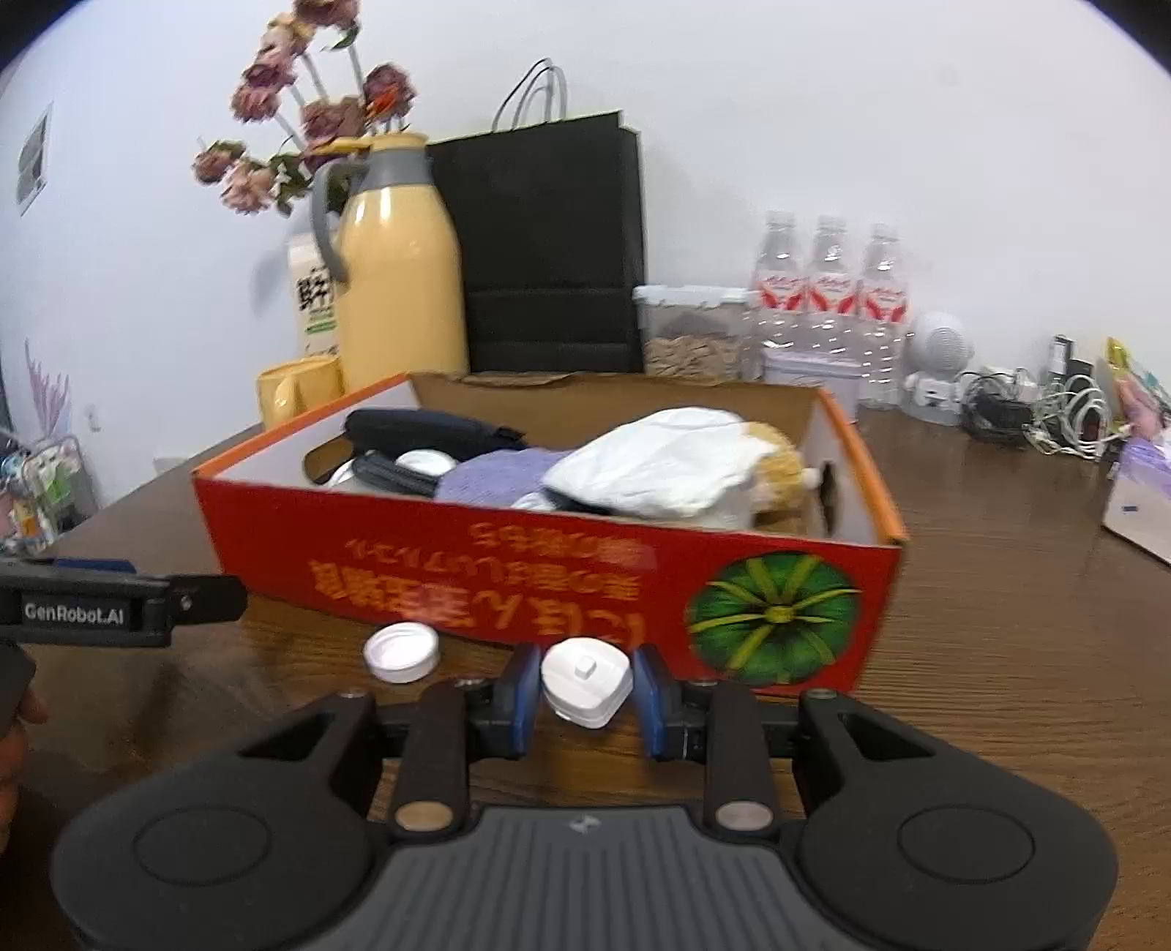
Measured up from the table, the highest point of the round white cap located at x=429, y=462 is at 0.056m.
